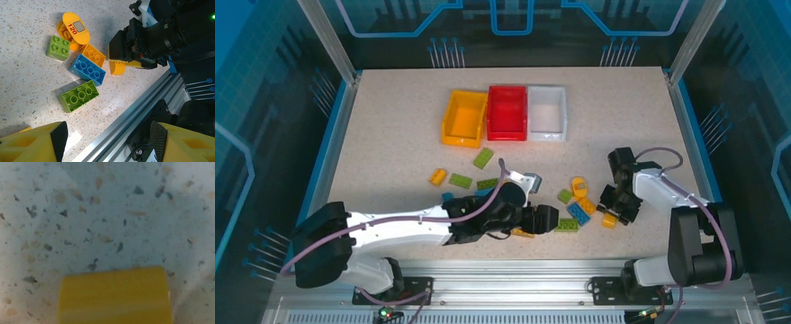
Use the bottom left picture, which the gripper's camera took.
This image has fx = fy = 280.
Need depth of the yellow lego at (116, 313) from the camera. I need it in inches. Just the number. 2.9
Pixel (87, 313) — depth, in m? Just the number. 0.074
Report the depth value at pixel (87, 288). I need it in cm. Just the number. 8.0
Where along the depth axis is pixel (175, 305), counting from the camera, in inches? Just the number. 3.5
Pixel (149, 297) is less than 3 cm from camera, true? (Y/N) N.
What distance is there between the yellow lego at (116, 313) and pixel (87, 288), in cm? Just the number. 1.2
